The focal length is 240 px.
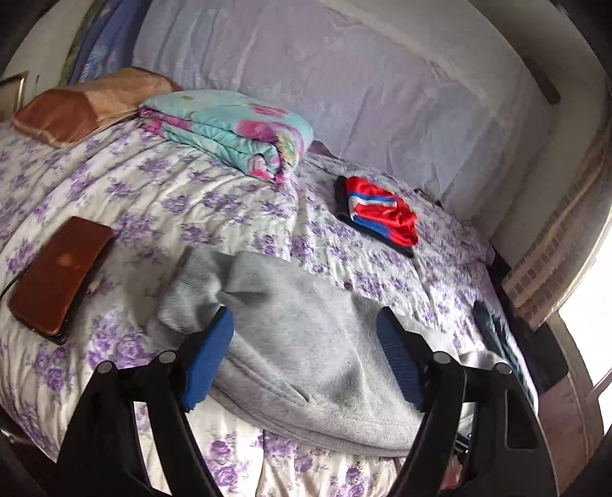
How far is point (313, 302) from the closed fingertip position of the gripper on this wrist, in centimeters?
9.3

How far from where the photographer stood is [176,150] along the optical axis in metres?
0.420

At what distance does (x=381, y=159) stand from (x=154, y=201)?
2.659ft

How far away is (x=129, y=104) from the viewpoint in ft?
1.345

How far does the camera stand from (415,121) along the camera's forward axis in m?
0.733

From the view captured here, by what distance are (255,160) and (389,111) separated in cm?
60.0

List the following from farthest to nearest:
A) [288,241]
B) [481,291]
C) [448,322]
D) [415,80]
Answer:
[481,291] > [415,80] > [448,322] > [288,241]

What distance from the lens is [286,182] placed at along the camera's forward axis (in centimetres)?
53.6

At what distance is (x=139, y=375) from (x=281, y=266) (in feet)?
0.577

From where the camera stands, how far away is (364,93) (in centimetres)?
71.3

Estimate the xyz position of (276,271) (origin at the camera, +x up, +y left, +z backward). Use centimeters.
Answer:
(-2.0, 2.6, -21.8)

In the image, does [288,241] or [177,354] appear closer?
[177,354]

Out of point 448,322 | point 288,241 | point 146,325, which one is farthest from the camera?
point 448,322

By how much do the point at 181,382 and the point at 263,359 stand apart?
0.347 feet

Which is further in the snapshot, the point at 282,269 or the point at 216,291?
the point at 282,269

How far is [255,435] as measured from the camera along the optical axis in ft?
0.498

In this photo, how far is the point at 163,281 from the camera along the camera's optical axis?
0.719 feet

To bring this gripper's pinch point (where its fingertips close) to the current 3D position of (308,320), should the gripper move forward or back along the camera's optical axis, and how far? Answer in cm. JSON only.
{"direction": "forward", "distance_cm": 7.1}

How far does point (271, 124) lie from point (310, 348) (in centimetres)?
52.1

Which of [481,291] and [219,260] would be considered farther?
[481,291]

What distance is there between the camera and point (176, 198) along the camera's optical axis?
0.327 m

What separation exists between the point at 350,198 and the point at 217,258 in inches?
18.66

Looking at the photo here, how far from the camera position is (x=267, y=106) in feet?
2.207

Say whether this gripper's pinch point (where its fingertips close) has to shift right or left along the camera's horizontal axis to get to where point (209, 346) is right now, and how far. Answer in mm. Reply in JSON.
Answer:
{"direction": "left", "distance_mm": 38}

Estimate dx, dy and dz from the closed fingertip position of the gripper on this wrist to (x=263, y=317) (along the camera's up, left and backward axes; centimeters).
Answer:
(-1.9, 3.3, -5.3)

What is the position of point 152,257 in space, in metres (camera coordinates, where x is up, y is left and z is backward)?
(-0.008, 0.176, -0.233)

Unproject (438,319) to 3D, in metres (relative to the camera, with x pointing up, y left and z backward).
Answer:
(-0.157, -0.307, -0.458)
